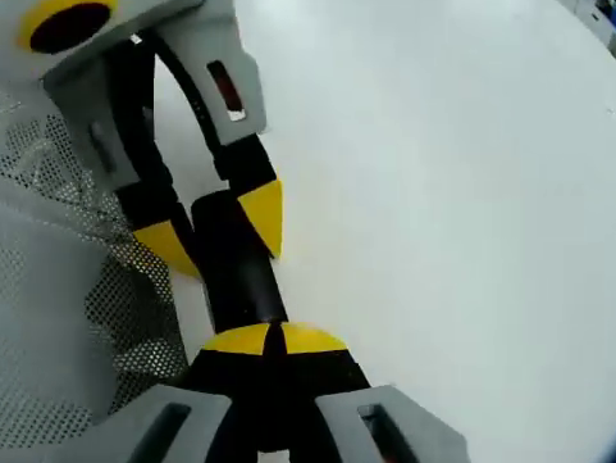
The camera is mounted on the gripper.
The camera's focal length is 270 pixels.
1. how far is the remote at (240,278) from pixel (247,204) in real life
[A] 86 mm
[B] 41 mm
[B]
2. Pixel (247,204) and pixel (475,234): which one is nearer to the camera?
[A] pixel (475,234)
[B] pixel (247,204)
[B]
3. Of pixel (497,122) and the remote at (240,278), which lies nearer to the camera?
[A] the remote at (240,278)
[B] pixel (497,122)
[A]
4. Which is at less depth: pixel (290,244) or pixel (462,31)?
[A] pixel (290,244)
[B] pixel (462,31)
[A]
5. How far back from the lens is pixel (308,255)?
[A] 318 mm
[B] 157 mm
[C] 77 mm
[B]
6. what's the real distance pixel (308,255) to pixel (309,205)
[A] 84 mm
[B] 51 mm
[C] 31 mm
[C]
